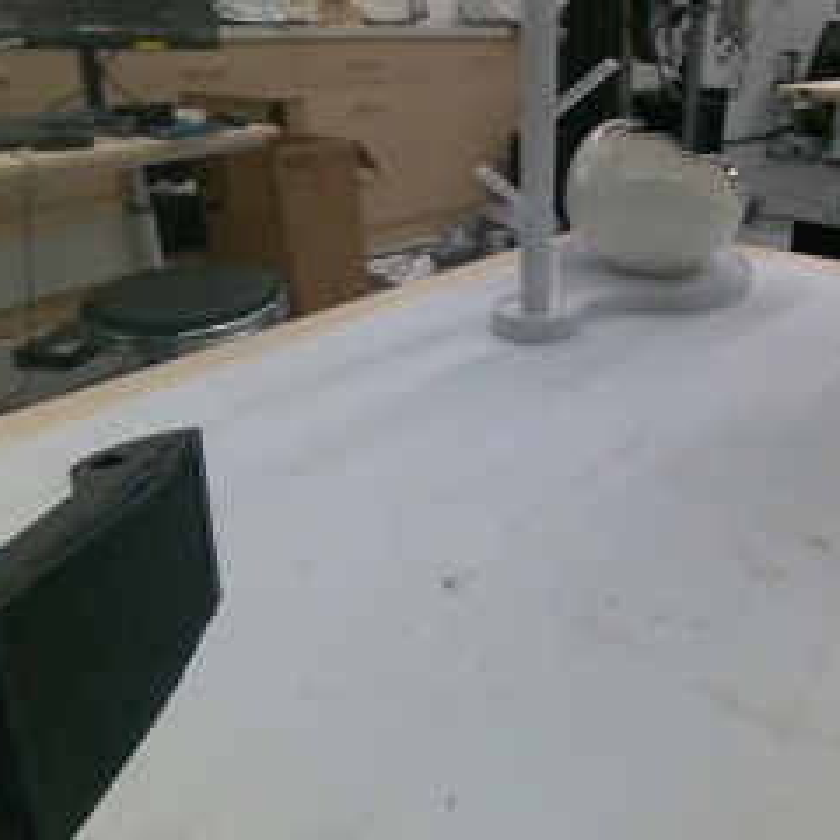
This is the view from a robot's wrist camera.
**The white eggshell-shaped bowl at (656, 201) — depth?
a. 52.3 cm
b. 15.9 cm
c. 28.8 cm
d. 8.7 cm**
a.

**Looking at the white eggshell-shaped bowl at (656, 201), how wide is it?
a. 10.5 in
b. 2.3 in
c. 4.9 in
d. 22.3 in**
c.

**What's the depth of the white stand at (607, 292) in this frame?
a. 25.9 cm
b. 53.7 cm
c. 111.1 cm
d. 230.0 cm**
b.

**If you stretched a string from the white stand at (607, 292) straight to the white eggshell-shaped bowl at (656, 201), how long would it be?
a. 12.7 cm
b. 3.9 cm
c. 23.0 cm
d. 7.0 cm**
d.

